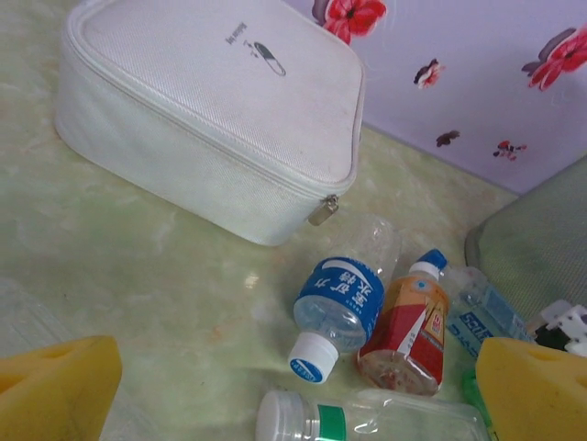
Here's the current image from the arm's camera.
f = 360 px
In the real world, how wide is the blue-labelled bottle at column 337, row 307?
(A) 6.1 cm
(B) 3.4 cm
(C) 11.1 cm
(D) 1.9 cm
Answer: A
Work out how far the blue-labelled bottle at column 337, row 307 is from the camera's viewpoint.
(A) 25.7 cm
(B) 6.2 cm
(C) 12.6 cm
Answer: A
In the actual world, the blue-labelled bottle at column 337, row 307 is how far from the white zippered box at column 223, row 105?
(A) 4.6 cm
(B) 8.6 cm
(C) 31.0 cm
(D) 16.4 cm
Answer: D
